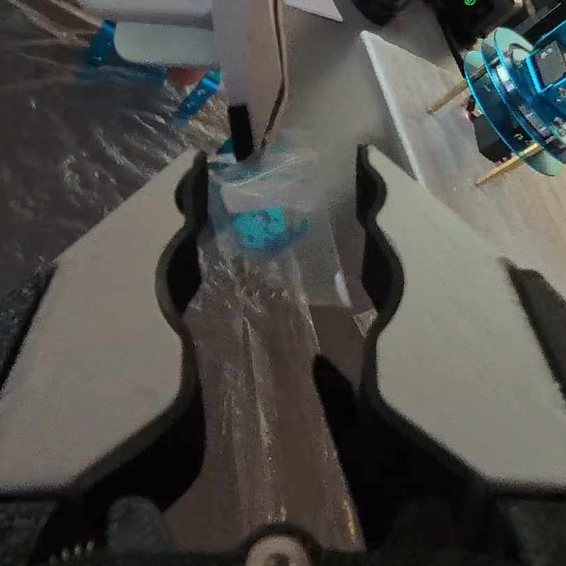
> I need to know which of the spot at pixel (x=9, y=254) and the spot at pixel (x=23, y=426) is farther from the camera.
The spot at pixel (x=9, y=254).
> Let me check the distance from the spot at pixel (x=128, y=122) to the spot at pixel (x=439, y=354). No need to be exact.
21 centimetres.
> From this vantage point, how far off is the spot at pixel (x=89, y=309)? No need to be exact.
9 centimetres.
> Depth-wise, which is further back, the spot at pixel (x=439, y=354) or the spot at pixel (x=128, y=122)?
The spot at pixel (x=128, y=122).
